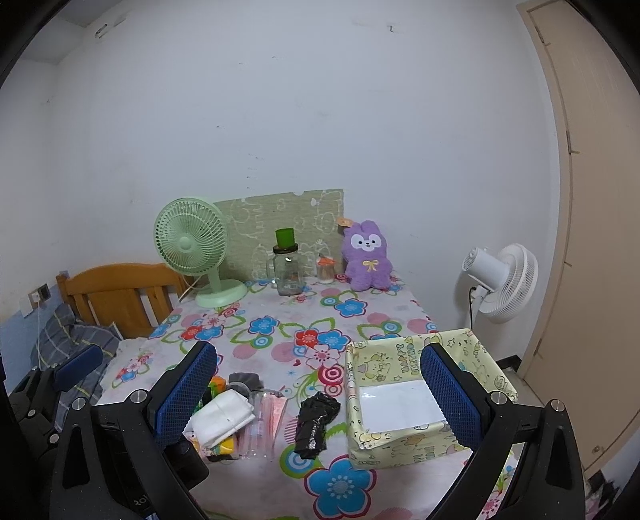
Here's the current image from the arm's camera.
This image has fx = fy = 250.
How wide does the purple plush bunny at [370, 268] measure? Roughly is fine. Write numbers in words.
Five inches.
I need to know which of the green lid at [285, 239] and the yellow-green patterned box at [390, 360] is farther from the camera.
The green lid.
